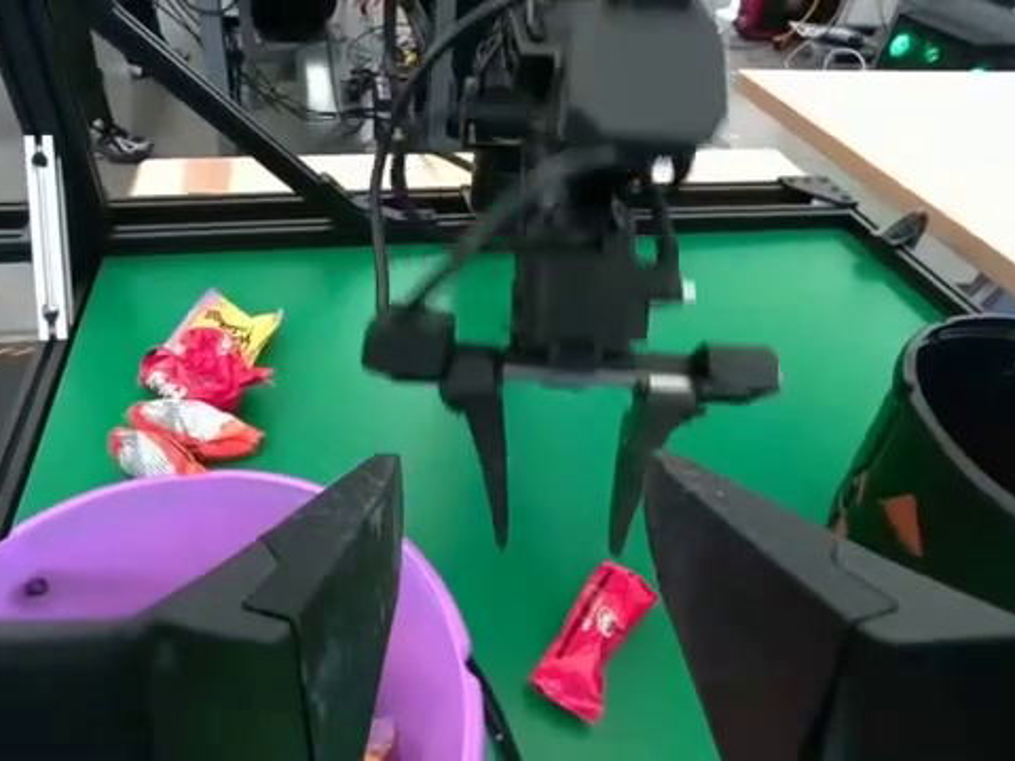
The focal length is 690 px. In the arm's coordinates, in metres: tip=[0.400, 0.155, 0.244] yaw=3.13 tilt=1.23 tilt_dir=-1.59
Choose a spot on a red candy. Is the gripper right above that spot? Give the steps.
Red candy: pixel (595, 633)
Where the gripper would land: below the image
Offset right in the image ≈ 0.064 m
Offset up in the image ≈ 0.102 m
Image right, in the arm's axes = (cos(yaw), sin(yaw)) = (cos(3.13), sin(3.13)) = (-1.000, 0.012)
Image up, in the arm's axes = (-sin(yaw), cos(yaw)) = (-0.012, -1.000)
Move = offset right · image right + offset up · image up = 0.064 · (-1.000, 0.012) + 0.102 · (-0.012, -1.000) = (-0.065, -0.101) m
New position = tip + move = (0.400, 0.155) + (-0.065, -0.101) = (0.335, 0.054) m
Length of the move = √((-0.065)² + (-0.101)²) = 0.120 m
Lined up (within 0.02 m)? 0.120 ≥ 0.02, so no
